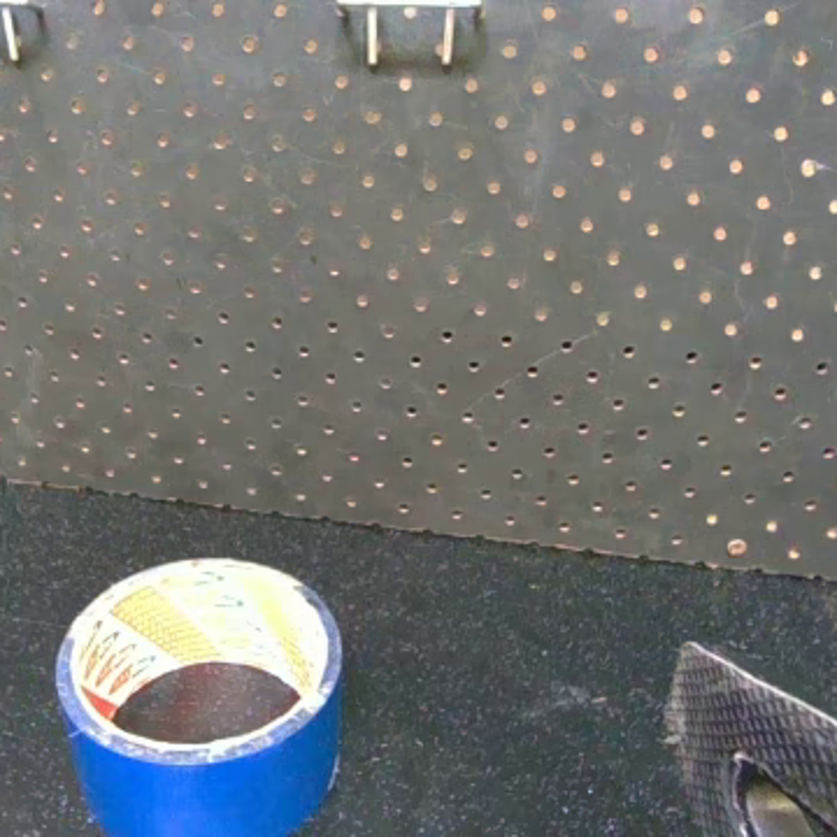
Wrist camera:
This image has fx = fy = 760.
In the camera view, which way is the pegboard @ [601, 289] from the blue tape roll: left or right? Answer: right
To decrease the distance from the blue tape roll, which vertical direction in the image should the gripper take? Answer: down
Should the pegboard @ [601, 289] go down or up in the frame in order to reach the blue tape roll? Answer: down
